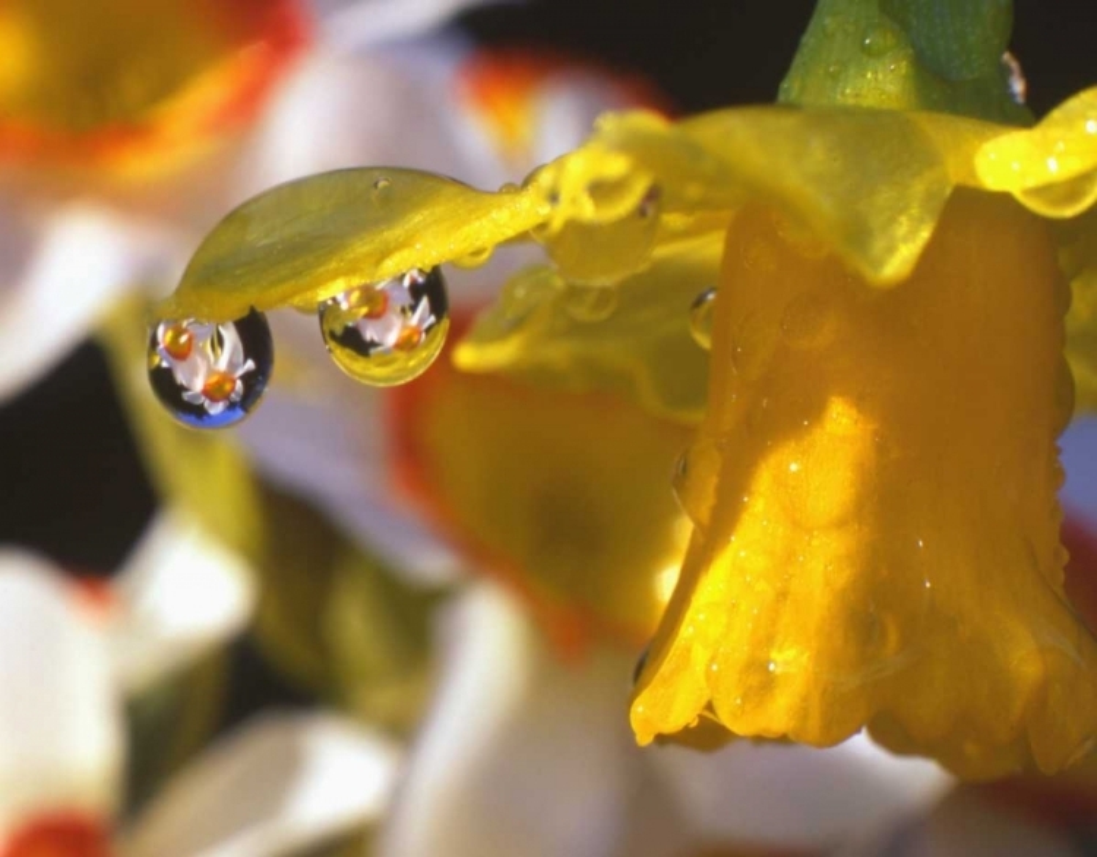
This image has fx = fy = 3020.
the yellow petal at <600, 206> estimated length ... 2.9cm
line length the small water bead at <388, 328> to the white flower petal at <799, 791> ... 6.9cm
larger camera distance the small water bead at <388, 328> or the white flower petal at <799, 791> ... the white flower petal
